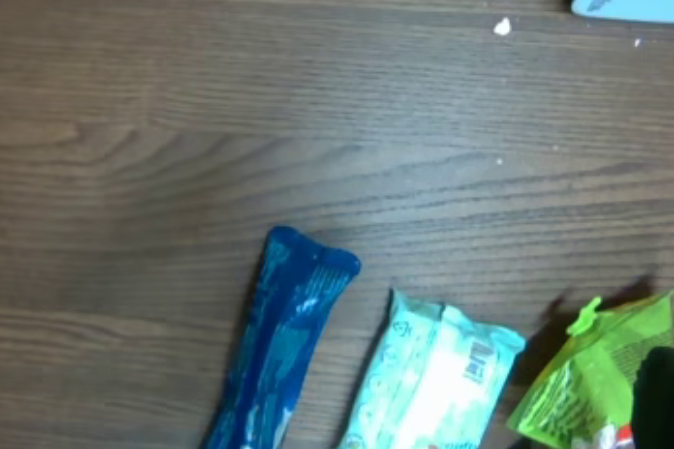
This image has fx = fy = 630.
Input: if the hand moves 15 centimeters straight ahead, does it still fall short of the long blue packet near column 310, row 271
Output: yes
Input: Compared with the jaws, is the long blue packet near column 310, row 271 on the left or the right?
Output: Confirmed: right.
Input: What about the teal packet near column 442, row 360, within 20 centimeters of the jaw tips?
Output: no
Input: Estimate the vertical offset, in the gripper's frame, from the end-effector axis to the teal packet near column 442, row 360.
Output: In the gripper's own frame, the vertical correction needed to align with the teal packet near column 442, row 360 is 19.9 centimeters down.
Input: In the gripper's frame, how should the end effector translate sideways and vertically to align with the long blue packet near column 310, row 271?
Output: It's 1.0 centimeters to the right and 15.4 centimeters down.
